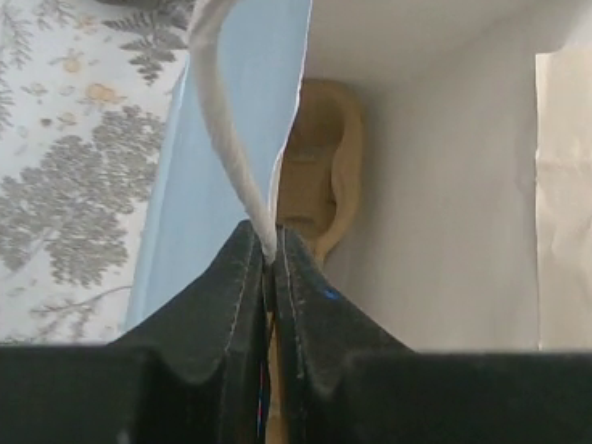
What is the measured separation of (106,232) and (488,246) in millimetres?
242

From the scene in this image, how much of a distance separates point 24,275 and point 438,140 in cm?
25.9

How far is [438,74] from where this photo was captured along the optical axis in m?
0.29

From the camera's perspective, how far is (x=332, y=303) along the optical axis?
0.314 feet

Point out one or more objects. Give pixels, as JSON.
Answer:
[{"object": "brown pulp cup carrier", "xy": [320, 166]}]

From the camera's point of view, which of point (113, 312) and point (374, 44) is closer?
point (374, 44)

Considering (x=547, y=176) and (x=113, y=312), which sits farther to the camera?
(x=113, y=312)

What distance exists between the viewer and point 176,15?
42.0 cm

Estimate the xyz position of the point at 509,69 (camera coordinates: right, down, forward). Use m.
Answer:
(0.085, -0.061, 0.251)

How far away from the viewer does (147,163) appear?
15.97 inches

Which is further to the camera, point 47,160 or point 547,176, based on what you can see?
point 47,160

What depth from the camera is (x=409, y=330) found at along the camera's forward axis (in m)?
0.29

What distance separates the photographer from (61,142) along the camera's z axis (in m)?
0.40

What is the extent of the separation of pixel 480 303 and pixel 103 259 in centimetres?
23.9

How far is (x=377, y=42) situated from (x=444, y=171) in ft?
0.22

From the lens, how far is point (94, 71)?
405 millimetres

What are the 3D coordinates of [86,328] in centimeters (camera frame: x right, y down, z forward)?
(-12.8, 6.5, 38.8)

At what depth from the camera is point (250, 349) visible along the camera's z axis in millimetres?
80
